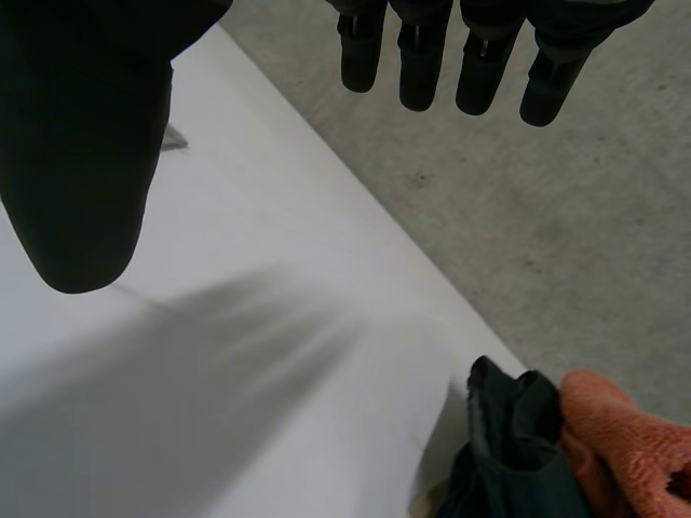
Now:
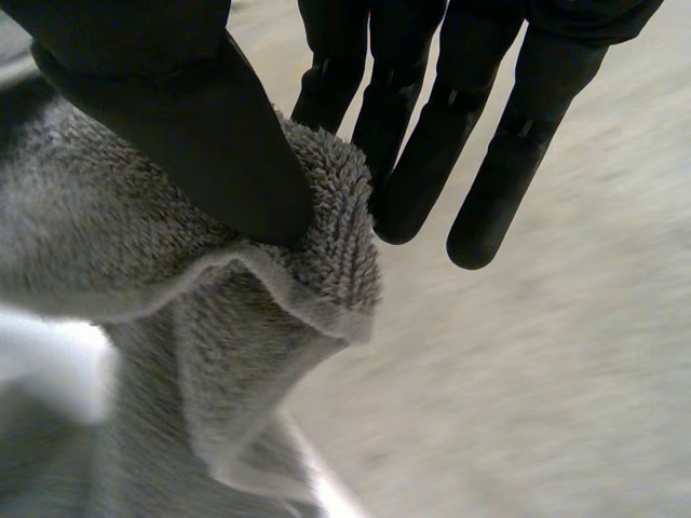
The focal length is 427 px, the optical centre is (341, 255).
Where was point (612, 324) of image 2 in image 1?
out of view
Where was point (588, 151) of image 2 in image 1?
out of view
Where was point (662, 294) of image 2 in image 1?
out of view
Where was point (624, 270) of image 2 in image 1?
out of view
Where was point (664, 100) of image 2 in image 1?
out of view
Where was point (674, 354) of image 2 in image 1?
out of view
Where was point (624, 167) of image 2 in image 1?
out of view
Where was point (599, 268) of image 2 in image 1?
out of view
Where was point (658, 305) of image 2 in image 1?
out of view
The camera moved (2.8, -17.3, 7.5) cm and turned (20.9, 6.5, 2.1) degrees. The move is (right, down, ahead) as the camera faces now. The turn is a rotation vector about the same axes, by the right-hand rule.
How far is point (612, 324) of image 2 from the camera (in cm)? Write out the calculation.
In image 1: out of view, so can't triangulate
Estimated depth ≈ 53.5 cm
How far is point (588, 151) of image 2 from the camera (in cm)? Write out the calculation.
In image 1: out of view, so can't triangulate
Estimated depth ≈ 57.7 cm
